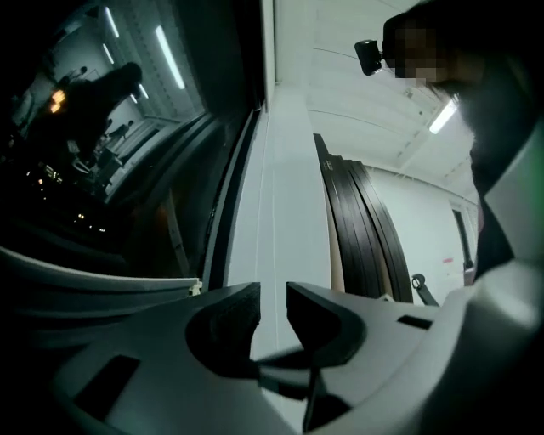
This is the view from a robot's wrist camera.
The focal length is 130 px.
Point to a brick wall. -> Brick wall not visible.
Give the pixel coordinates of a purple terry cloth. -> Not in view.
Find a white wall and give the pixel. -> x=289, y=170
